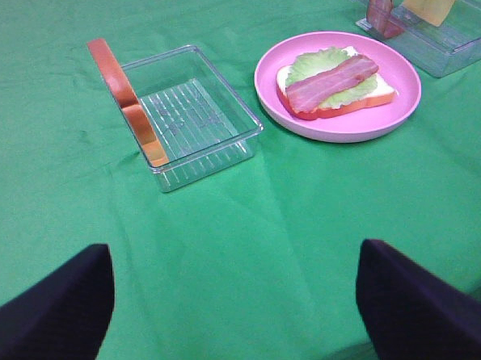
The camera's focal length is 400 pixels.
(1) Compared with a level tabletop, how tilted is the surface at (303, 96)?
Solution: Roughly 20 deg.
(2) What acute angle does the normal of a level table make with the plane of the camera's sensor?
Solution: Roughly 51 deg.
